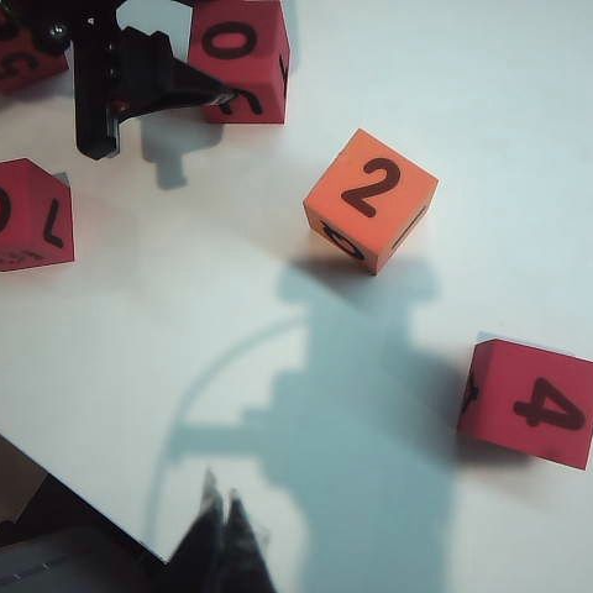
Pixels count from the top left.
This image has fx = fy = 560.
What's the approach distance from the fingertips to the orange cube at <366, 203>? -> 21.3 cm.
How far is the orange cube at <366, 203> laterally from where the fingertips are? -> 5.1 cm to the right.
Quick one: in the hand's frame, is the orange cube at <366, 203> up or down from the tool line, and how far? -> 3.0 cm down.
